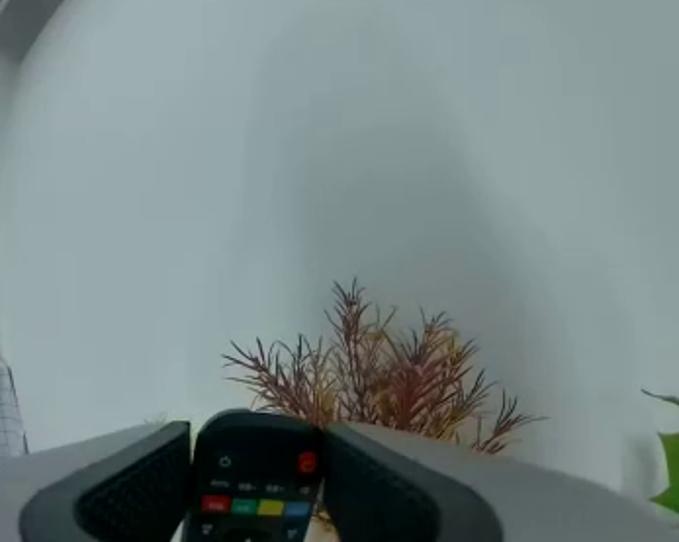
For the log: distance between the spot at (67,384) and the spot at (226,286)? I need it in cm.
Best guess: 60.3 centimeters.

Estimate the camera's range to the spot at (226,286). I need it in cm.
About 38.0 centimeters from the camera.

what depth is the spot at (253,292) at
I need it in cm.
Somewhere near 36.7 centimeters.

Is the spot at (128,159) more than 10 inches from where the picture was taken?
yep

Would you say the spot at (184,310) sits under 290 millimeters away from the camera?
nope

